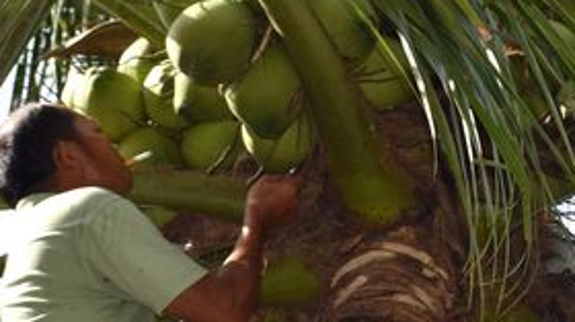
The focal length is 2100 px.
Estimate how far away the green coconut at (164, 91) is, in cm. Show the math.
Edge pixels: (161, 61), (172, 132)
True size ≈ 15.0 cm
Size in pixels = √((172 - 161)² + (132 - 61)²) = 72 px
Depth = focal length · true size / size in pixels = 2100 · 15.0 / 72 = 437.5 cm
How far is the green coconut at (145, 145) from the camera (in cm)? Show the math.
Edge pixels: (117, 145), (178, 145)
True size ≈ 12.9 cm
Size in pixels = 178 - 117 = 61 px
Depth = focal length · true size / size in pixels = 2100 · 12.9 / 61 = 444.1 cm
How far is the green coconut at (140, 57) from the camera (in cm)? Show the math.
Edge pixels: (153, 43), (125, 74)
True size ≈ 9.1 cm
Size in pixels = √((153 - 125)² + (74 - 43)²) = 42 px
Depth = focal length · true size / size in pixels = 2100 · 9.1 / 42 = 455.0 cm
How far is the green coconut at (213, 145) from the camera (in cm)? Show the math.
Edge pixels: (179, 143), (239, 143)
True size ≈ 12.4 cm
Size in pixels = 239 - 179 = 60 px
Depth = focal length · true size / size in pixels = 2100 · 12.4 / 60 = 434.0 cm
